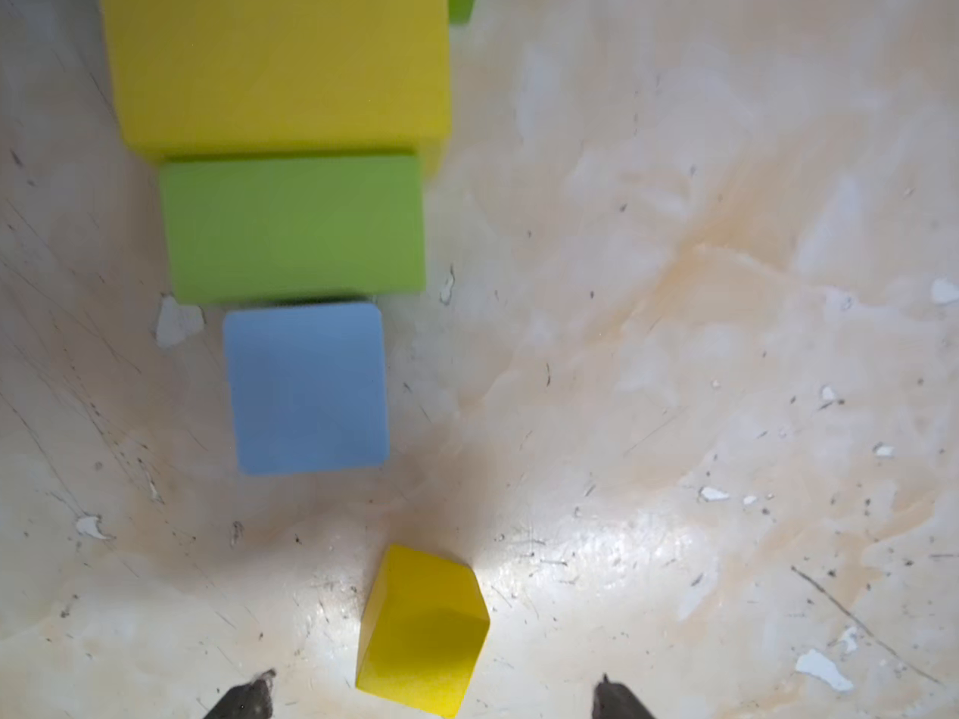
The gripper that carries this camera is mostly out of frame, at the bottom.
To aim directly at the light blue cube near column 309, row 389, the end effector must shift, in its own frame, up.
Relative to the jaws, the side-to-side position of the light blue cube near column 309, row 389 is 2.2 centimeters to the left.
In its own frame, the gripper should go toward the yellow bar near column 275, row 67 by 2.5 centimeters to the left and 10.1 centimeters up.
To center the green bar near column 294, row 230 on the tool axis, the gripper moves 2.4 centimeters to the left and 7.6 centimeters up.
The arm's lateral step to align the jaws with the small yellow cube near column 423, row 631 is 0.1 centimeters to the right.
